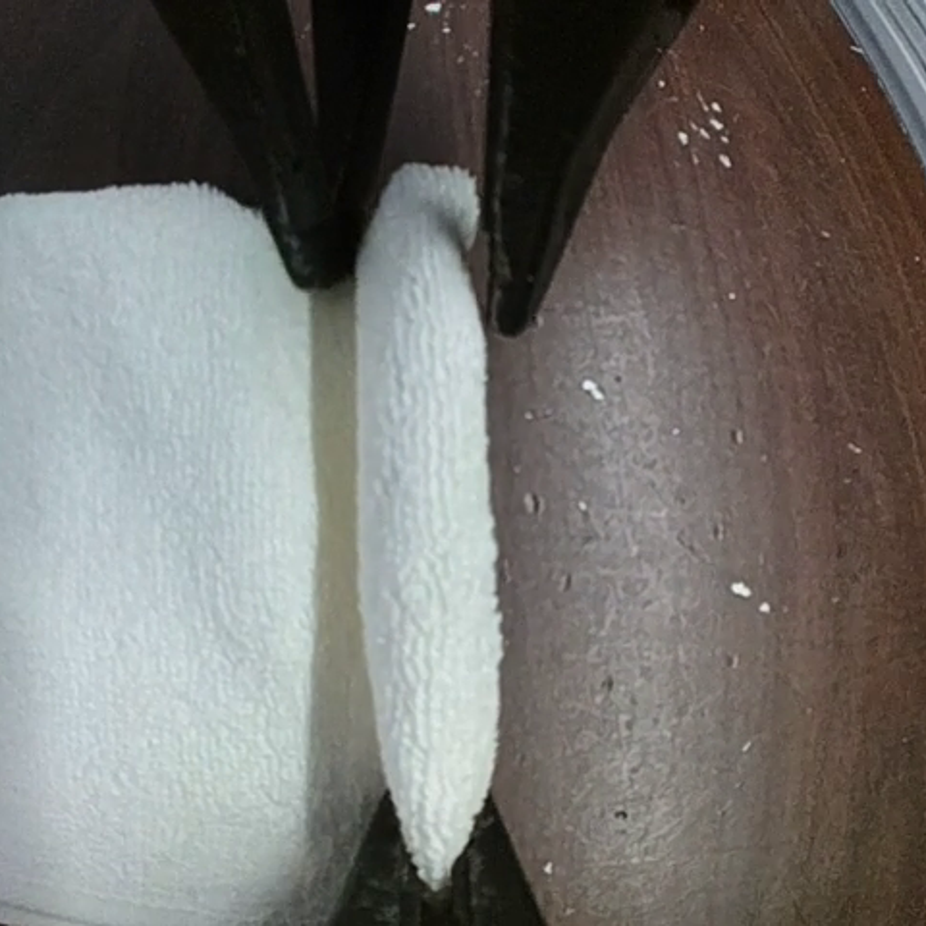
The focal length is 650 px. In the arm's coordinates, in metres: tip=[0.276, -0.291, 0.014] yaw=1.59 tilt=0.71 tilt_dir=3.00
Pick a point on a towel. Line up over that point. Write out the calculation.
Towel: pixel (147, 548)
Going straight down, the gripper lands at: (431, 807)
Error right in the picture ≈ -0.047 m
Error up in the picture ≈ 0.041 m
Picture right, in the arm's axes = (cos(yaw), sin(yaw)) = (cos(1.59), sin(1.59)) = (-0.019, 1.000)
Picture up, in the arm's axes = (-sin(yaw), cos(yaw)) = (-1.000, -0.019)
Move = error right · picture right + error up · picture up = -0.047 · (-0.019, 1.000) + 0.041 · (-1.000, -0.019) = (-0.040, -0.048) m
New position = tip + move = (0.276, -0.291) + (-0.040, -0.048) = (0.236, -0.339) m
Distance to move = √((-0.040)² + (-0.048)²) = 0.062 m
Lined up before moving (within 0.02 m)? 0.062 ≥ 0.02, so no
